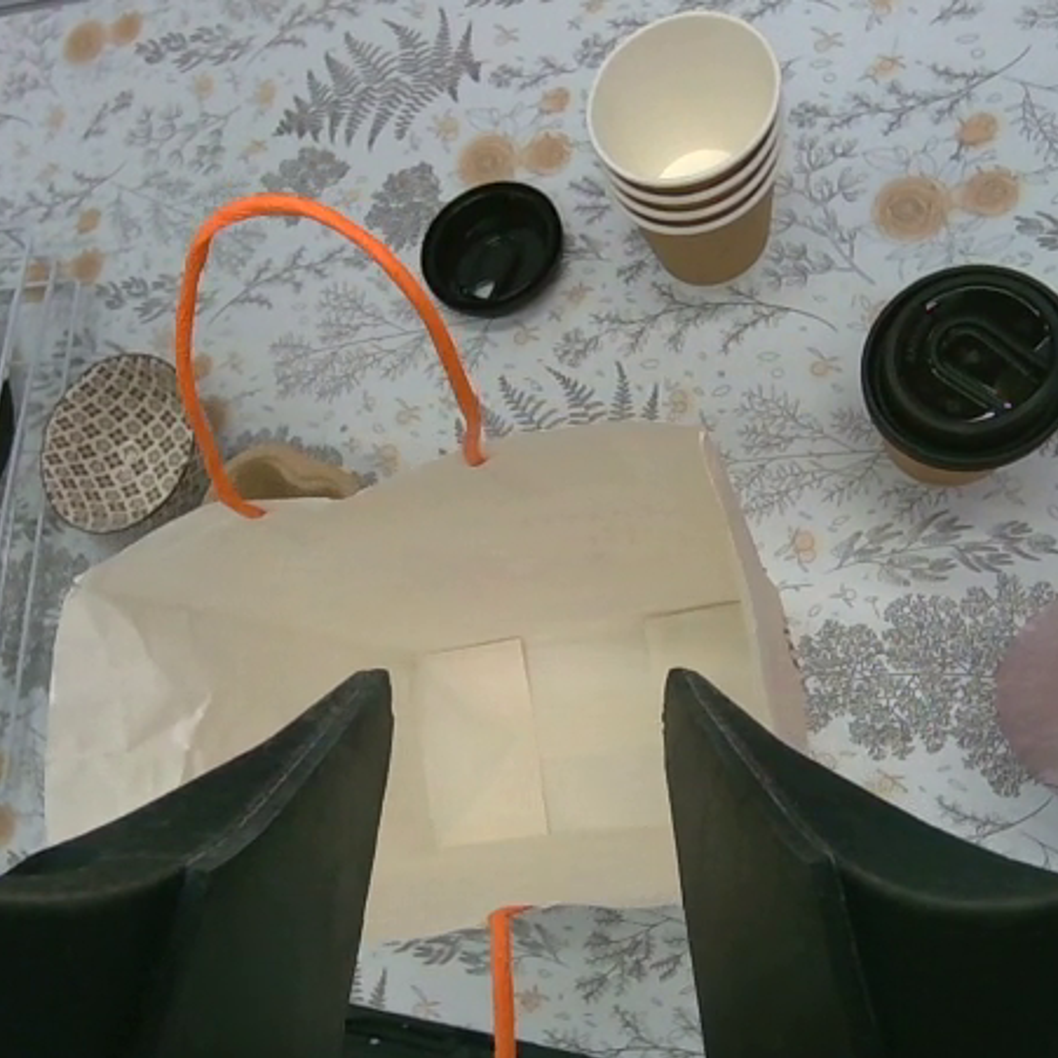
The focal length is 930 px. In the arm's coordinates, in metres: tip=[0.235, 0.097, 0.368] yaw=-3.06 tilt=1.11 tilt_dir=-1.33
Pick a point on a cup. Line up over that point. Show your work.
Cup: at (1052, 669)
Spot straight below the gripper: (742, 745)
Offset right in the image ≈ 0.130 m
Offset up in the image ≈ 0.026 m
Image right, in the arm's axes = (cos(yaw), sin(yaw)) = (cos(-3.06), sin(-3.06)) = (-0.997, -0.082)
Image up, in the arm's axes = (-sin(yaw), cos(yaw)) = (0.082, -0.997)
Move = offset right × image right + offset up × image up = 0.130 × (-0.997, -0.082) + 0.026 × (0.082, -0.997) = (-0.127, -0.037) m
Goal = tip + move = (0.235, 0.097) + (-0.127, -0.037) = (0.108, 0.060) m
Distance to move = √((-0.127)² + (-0.037)²) = 0.132 m
Lined up before the move (within 0.02 m)? 0.132 ≥ 0.02, so no
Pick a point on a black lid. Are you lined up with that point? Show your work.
Black lid: at (972, 362)
Spot straight below the gripper: (742, 745)
Offset right in the image ≈ 0.112 m
Offset up in the image ≈ 0.155 m
Image right, in the arm's axes = (cos(yaw), sin(yaw)) = (cos(-3.06), sin(-3.06)) = (-0.997, -0.082)
Image up, in the arm's axes = (-sin(yaw), cos(yaw)) = (0.082, -0.997)
Move = offset right × image right + offset up × image up = 0.112 × (-0.997, -0.082) + 0.155 × (0.082, -0.997) = (-0.099, -0.164) m
Goal = tip + move = (0.235, 0.097) + (-0.099, -0.164) = (0.136, -0.067) m
Distance to move = √((-0.099)² + (-0.164)²) = 0.192 m
Lined up (within 0.02 m)? 0.192 ≥ 0.02, so no
